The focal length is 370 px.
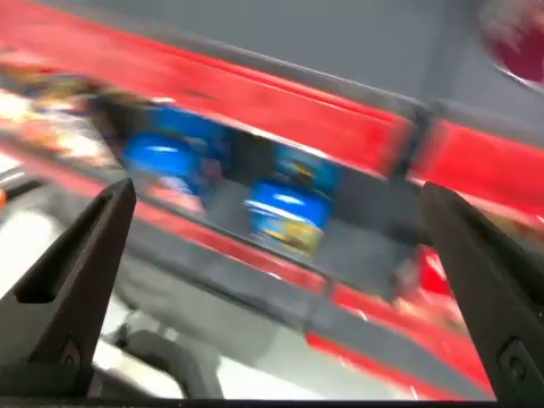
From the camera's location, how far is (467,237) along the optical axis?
3.93 inches

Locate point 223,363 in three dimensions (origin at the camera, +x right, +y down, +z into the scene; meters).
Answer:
(-0.134, 0.440, 1.013)

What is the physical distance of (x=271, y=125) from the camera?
0.762 feet

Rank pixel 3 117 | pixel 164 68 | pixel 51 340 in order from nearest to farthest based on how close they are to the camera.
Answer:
pixel 51 340 < pixel 164 68 < pixel 3 117

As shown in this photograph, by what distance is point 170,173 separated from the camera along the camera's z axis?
511 millimetres

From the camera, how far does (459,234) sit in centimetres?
10.4

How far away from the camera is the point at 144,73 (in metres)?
0.246

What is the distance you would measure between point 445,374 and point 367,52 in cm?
68.1

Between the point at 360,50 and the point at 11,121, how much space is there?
2.085 ft

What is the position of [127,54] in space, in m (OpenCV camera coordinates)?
(-0.097, -0.100, 0.241)

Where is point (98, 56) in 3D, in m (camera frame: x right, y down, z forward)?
(-0.122, -0.103, 0.251)

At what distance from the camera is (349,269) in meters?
0.555

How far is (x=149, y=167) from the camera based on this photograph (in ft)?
1.683

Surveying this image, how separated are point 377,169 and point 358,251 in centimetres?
36.2

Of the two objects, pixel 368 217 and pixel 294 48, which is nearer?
pixel 294 48

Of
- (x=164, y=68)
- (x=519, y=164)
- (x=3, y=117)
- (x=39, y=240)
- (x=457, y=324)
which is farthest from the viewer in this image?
(x=39, y=240)

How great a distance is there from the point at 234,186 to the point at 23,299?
537mm

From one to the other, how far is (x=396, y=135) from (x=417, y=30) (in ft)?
0.223

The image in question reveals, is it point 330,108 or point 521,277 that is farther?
point 330,108

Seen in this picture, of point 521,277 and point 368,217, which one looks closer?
point 521,277

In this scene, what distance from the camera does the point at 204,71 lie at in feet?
0.750

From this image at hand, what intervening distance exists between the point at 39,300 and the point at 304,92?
176mm

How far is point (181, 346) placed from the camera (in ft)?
3.397
